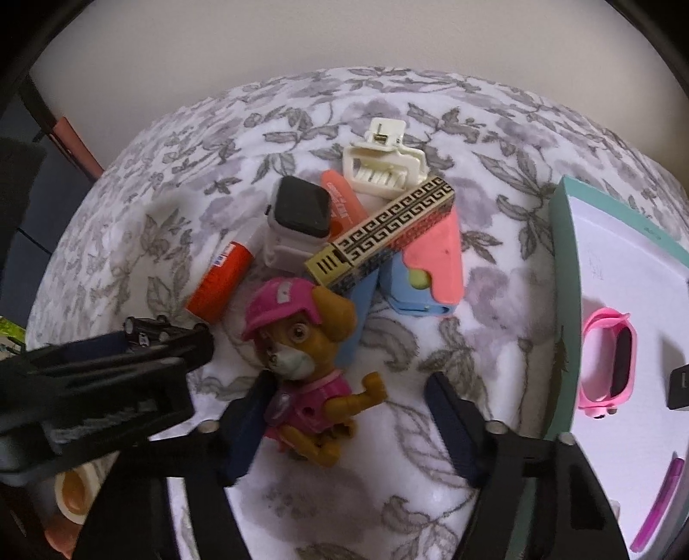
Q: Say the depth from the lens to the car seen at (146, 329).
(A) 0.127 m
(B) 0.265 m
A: (A) 0.127 m
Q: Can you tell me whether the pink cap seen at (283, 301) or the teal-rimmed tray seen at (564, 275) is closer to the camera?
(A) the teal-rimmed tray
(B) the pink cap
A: (B) the pink cap
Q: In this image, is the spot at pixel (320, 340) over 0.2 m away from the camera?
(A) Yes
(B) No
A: (B) No
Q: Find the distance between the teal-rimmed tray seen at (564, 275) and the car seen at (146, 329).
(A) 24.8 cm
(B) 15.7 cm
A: (A) 24.8 cm
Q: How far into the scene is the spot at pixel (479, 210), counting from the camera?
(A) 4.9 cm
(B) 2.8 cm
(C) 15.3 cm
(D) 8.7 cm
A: (C) 15.3 cm
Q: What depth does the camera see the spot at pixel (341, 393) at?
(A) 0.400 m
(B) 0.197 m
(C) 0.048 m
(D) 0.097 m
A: (D) 0.097 m
